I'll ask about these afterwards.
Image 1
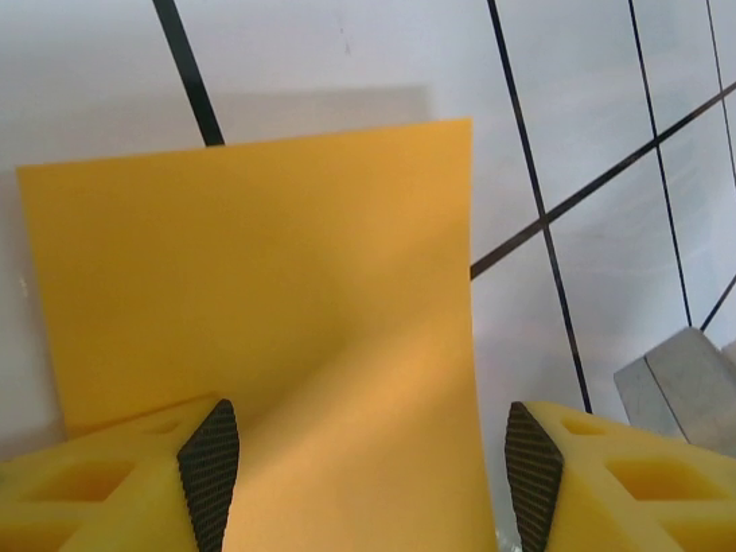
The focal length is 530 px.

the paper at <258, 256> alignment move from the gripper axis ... Left 2 cm / up 2 cm.
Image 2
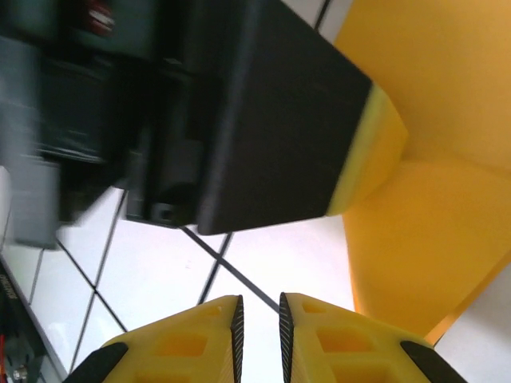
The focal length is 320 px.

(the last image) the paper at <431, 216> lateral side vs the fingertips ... Right.
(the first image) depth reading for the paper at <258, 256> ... 10 cm.
